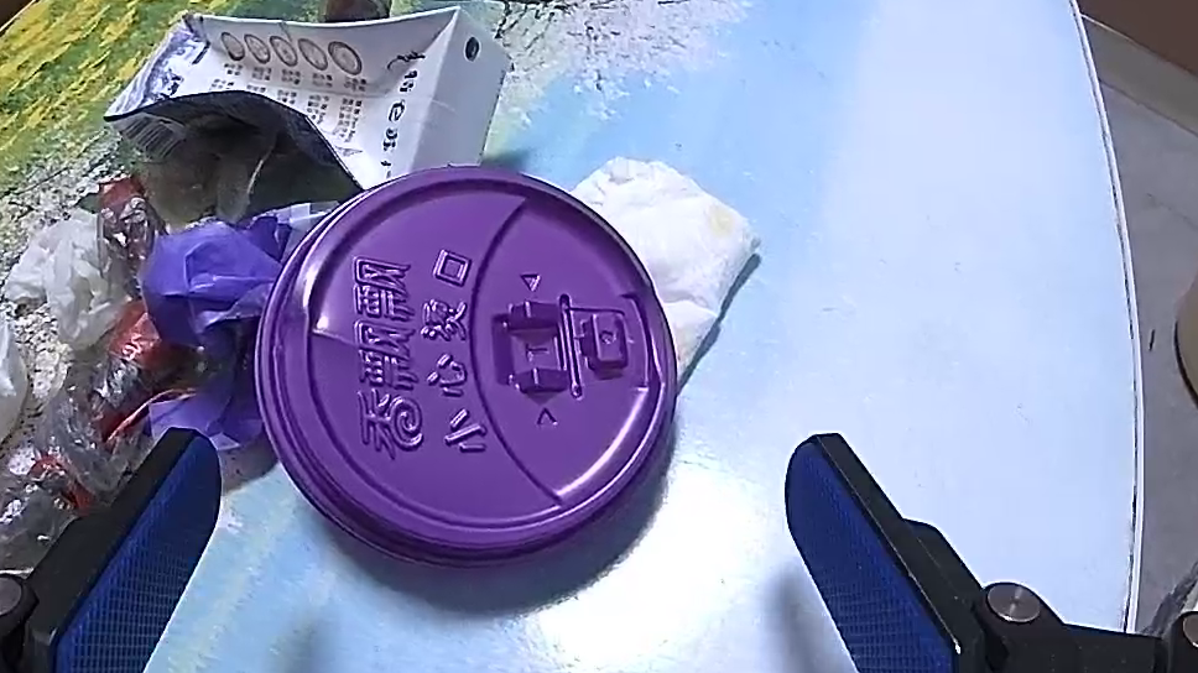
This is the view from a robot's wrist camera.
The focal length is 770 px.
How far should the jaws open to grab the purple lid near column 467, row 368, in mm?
79 millimetres

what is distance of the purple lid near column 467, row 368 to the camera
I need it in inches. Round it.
5 inches

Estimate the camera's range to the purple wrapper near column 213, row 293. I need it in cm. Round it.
15 centimetres

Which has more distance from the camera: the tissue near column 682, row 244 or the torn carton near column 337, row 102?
The torn carton

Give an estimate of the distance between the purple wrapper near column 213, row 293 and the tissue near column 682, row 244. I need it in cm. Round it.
10 centimetres

